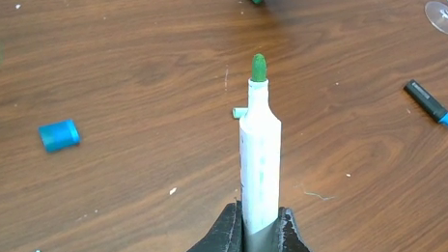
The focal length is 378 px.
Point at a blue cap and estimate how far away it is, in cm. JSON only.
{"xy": [59, 134], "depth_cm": 35.5}
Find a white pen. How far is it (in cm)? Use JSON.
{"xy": [258, 150], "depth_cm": 11.0}
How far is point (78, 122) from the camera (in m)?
0.38
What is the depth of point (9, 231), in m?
0.32
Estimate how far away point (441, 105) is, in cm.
56.3
